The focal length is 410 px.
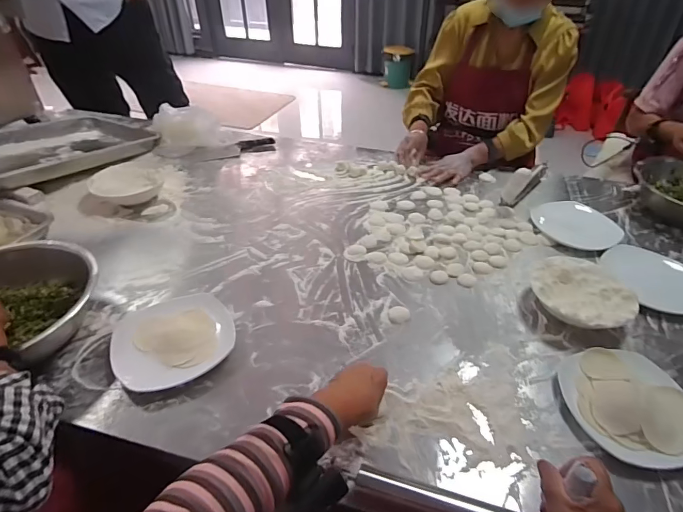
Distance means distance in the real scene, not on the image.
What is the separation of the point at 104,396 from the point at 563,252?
89.6 centimetres

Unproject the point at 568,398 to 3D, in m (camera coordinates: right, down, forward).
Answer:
(0.338, 0.212, 0.598)

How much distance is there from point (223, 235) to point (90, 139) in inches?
28.23

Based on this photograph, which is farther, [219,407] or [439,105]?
[439,105]

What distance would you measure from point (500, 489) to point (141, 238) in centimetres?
83.0

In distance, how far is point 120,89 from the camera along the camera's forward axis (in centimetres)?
169.0

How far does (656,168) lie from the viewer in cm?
109.1

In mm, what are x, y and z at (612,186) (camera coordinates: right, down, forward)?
(778, -200, 1149)

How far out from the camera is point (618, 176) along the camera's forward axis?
1379mm

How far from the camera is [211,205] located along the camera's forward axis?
1.025 metres

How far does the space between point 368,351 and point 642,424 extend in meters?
0.397

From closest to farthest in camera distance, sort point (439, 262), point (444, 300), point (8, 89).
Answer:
1. point (444, 300)
2. point (439, 262)
3. point (8, 89)

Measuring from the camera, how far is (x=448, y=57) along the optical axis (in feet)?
4.151

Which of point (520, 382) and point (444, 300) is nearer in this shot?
point (520, 382)

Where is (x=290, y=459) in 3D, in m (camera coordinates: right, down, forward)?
(-0.048, 0.192, 0.396)

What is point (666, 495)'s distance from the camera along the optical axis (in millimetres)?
506

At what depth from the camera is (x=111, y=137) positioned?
4.433 ft

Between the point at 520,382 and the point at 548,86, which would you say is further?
the point at 548,86

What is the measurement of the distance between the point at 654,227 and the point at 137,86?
1.841 m

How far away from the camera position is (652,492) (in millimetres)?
508

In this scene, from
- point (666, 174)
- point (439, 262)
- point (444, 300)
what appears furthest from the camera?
point (666, 174)

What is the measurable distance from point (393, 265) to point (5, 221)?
831 mm

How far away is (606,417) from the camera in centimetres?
56.3
